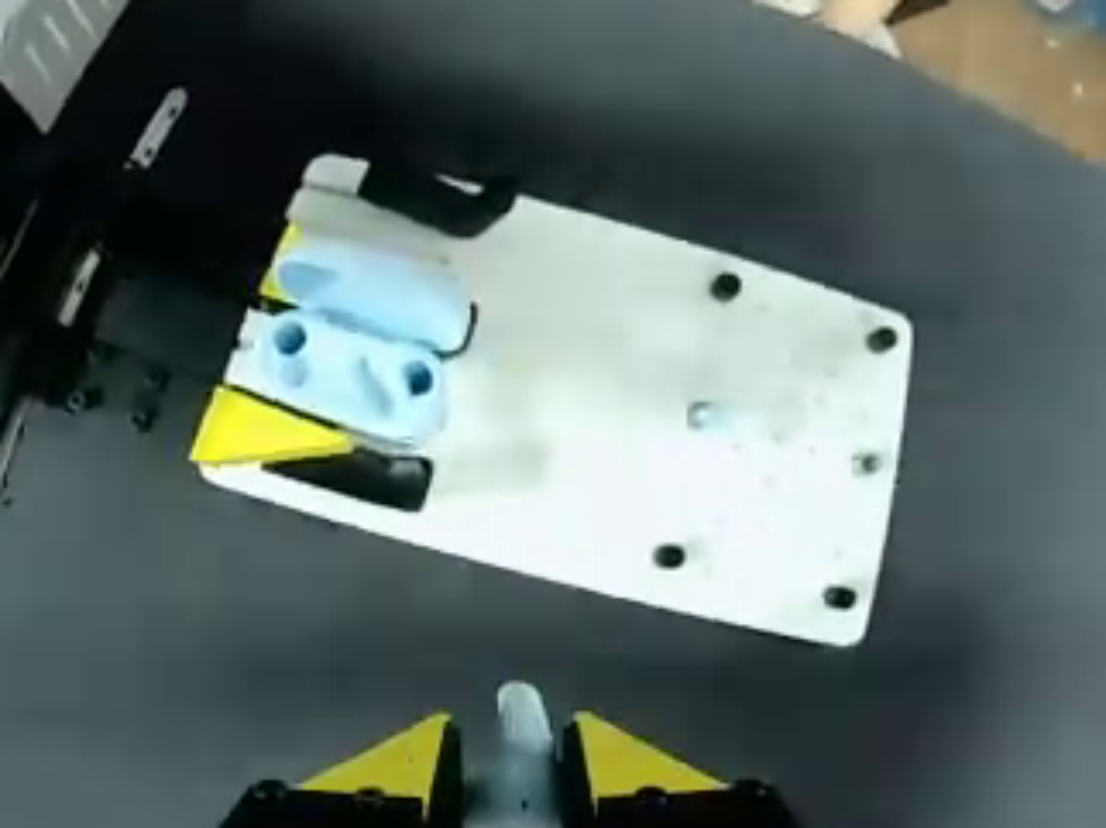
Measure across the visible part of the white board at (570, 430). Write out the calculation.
True size ≈ 15.6 cm
Opposite edges: (531, 574), (626, 229)
Apparent size = √((626 - 531)² + (574 - 229)²) = 358 px
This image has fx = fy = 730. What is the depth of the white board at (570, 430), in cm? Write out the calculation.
Distance from the camera = focal length · true size / apparent size = 730 · 15.6 / 358 = 31.8 cm
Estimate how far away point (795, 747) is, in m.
0.292
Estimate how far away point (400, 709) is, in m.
0.284
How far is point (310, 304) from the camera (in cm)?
16.7
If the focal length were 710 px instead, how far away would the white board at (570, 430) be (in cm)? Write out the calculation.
Distance from the camera = focal length · true size / apparent size = 710 · 15.6 / 358 = 30.9 cm
